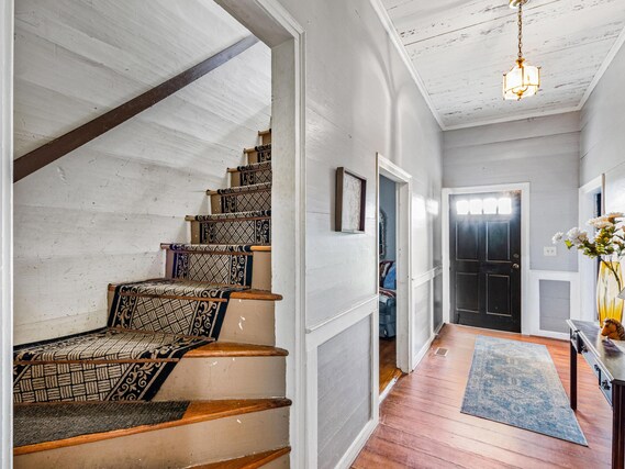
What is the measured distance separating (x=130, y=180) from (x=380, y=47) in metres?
1.99

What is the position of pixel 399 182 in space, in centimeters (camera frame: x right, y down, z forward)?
(84, -50, 323)

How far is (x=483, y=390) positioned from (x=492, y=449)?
2.66 feet

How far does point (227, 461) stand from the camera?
4.22 feet

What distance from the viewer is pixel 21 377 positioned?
1.22 metres

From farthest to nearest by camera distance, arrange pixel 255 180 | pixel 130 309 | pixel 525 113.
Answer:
pixel 525 113, pixel 255 180, pixel 130 309

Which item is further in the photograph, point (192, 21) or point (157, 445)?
point (192, 21)

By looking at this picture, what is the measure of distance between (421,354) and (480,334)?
4.46 feet

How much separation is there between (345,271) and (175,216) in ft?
3.83

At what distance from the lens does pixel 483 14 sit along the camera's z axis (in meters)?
2.44

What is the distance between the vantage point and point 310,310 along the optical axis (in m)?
1.50

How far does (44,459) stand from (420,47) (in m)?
3.51

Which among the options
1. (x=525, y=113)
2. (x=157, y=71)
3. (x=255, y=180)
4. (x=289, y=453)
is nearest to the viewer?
(x=289, y=453)

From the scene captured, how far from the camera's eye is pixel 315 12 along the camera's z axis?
158 centimetres

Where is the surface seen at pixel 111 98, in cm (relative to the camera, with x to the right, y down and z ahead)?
(-110, -74, 175)

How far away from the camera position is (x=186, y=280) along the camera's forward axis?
77.3 inches

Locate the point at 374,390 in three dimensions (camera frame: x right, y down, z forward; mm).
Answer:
(422, 1080, 2294)

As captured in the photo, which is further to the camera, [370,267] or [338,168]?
[370,267]

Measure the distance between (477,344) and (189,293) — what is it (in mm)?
3712

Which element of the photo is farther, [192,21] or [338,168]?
[192,21]

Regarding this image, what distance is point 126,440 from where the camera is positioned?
110cm

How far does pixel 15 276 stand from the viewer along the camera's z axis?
1.39 metres

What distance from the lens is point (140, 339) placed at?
1.50 meters
